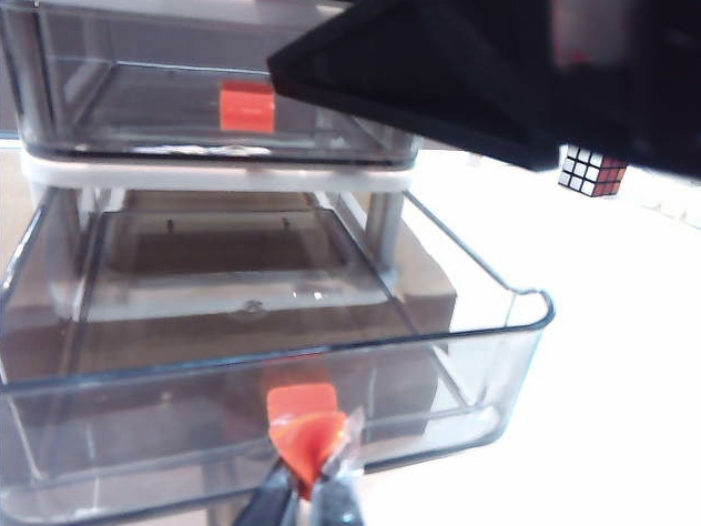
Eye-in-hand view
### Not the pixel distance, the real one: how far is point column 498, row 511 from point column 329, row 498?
186 mm

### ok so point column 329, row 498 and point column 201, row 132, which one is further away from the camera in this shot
point column 201, row 132

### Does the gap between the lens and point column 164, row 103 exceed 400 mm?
no

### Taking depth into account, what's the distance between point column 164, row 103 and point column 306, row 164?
51 mm

